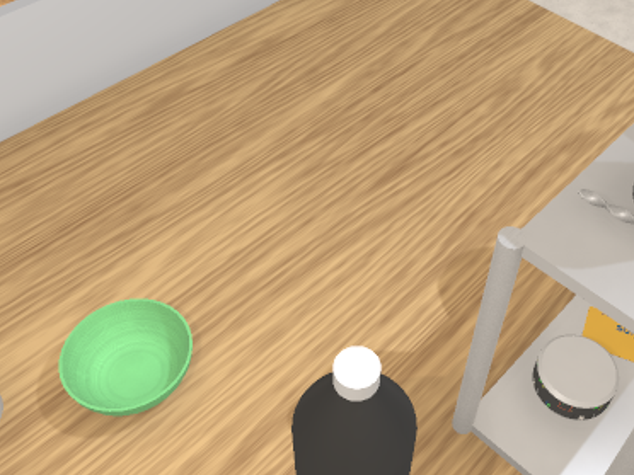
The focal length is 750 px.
### What's the camera's distance to the bowl at pixel (x=126, y=356) (mm)?
845 millimeters.

### What is the direct line distance between the bowl at pixel (x=126, y=356) and the bottle at pixel (x=353, y=469) (mm)?
Approximately 408 millimeters.

### Find which of the bottle at pixel (x=353, y=469) and pixel (x=162, y=382) lies farther from the camera.
Pixel (x=162, y=382) is more distant.

### Is it the case that the can at pixel (x=575, y=377) is closer to the camera than pixel (x=403, y=167)? Write 1 for yes and 0 for no.
1

### Is pixel (x=558, y=368) in excess of 1400 millimeters from the lens? Write 1 for yes and 0 for no.
0

### What distance separates pixel (x=571, y=155) from the camera (mm)?
1032 millimeters, roughly.

### Can you tell how far pixel (x=536, y=395) is from the camera (mm)?
Its depth is about 788 millimeters.

